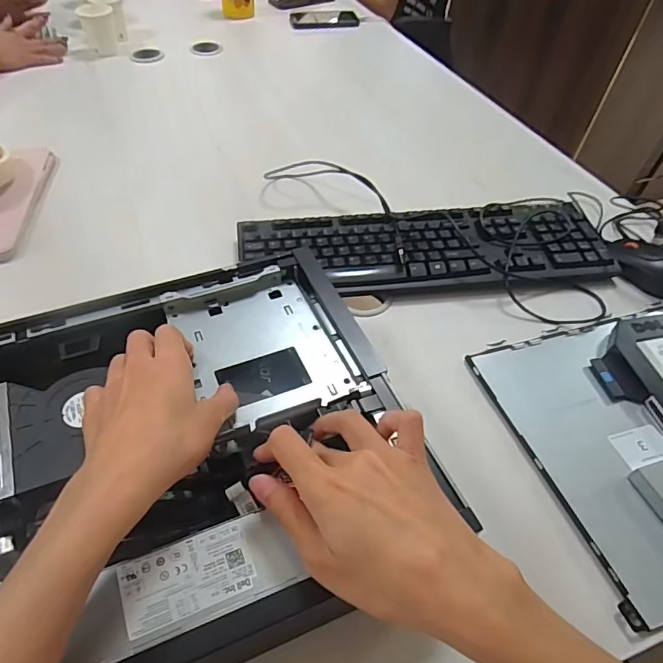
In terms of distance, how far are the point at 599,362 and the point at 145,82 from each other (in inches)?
36.53

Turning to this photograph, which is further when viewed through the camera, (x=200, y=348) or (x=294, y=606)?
(x=200, y=348)

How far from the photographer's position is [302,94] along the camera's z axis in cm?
91.9

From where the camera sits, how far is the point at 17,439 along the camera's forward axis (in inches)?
12.56

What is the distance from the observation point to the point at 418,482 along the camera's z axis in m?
0.26

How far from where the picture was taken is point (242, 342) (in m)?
0.39

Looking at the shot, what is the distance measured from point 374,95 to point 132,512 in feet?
2.94

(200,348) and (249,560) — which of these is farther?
(200,348)

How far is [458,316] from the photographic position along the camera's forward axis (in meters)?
0.54

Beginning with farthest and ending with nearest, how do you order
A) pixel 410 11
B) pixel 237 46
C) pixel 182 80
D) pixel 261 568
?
pixel 410 11
pixel 237 46
pixel 182 80
pixel 261 568

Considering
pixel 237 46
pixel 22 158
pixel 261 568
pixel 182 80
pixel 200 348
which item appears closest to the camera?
pixel 261 568

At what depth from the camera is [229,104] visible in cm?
87.8

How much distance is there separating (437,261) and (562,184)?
11.30 inches

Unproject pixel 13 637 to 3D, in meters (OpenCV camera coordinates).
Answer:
(-0.140, 0.134, 0.184)

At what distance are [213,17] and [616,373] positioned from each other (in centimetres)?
118.0

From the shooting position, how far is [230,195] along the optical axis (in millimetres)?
688

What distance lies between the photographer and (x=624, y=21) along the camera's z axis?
1587mm

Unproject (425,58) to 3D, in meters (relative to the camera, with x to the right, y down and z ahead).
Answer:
(0.194, -0.567, 1.068)

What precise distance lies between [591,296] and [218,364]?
0.45 m

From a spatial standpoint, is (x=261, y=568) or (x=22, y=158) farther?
(x=22, y=158)

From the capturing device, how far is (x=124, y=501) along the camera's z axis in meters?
0.23

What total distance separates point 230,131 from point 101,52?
449 millimetres

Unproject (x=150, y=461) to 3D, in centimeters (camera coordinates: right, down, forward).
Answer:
(-9.9, 7.2, 24.2)
